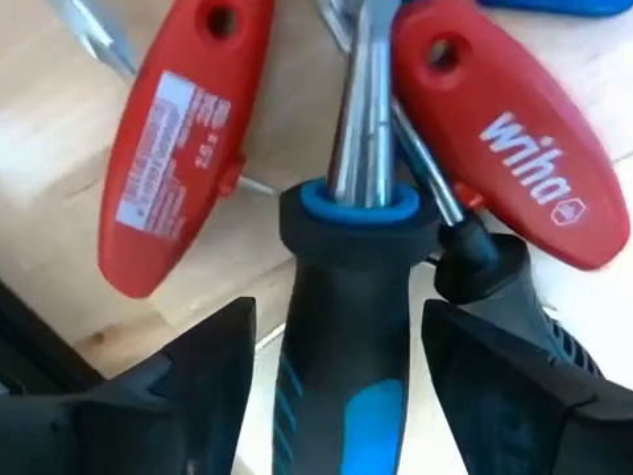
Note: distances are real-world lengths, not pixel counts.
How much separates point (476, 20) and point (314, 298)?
0.191ft

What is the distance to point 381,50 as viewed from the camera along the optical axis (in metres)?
0.076

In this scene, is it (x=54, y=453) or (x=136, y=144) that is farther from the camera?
(x=136, y=144)

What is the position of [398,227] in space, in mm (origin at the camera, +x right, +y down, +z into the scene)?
(15, -2, 80)

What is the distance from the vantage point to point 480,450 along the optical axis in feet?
0.255

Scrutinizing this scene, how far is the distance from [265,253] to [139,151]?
1.74 inches

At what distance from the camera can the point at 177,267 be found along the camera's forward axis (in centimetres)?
11.7

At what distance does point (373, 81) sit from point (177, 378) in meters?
0.060

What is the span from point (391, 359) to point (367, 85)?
0.180ft

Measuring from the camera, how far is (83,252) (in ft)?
0.375

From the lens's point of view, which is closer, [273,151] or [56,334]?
[273,151]

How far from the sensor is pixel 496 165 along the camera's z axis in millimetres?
88

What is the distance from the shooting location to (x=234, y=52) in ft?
0.251

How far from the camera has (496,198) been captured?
9.3 centimetres

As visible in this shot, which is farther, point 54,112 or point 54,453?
point 54,112

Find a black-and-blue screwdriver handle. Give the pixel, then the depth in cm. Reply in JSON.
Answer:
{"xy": [348, 329], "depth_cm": 8.6}

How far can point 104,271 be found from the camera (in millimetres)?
99

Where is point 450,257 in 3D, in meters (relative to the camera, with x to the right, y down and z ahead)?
(0.031, 0.005, 0.100)
